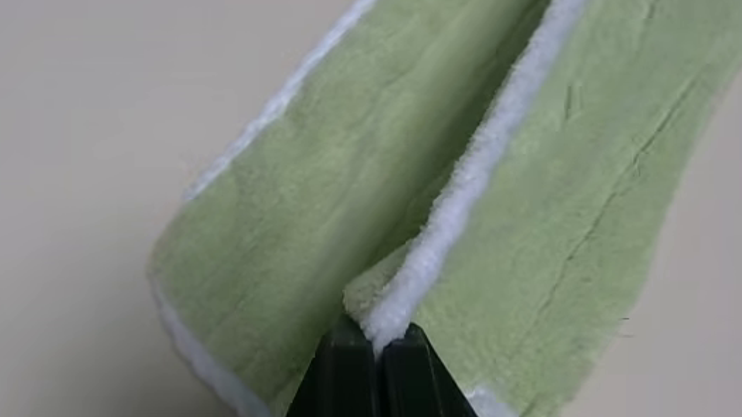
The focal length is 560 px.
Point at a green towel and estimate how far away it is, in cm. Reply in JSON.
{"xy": [322, 214], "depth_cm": 17.5}
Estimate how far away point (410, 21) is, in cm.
20.2
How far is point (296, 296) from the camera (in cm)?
16.5
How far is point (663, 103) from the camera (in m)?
0.183
